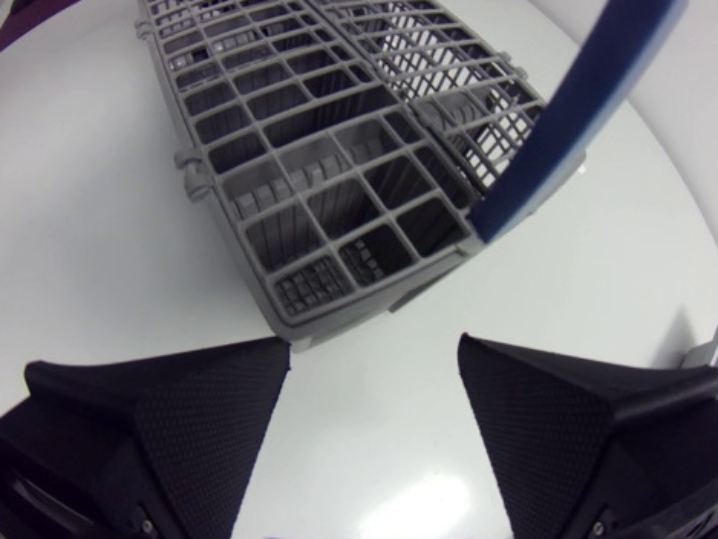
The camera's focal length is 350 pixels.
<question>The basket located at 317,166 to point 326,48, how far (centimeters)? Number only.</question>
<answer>5.6</answer>
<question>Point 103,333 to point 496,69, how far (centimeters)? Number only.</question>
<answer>26.7</answer>
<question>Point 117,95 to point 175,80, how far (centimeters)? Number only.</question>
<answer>21.7</answer>
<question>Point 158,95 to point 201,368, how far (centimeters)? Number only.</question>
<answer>27.9</answer>
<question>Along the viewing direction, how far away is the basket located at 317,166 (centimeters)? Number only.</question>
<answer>11.0</answer>
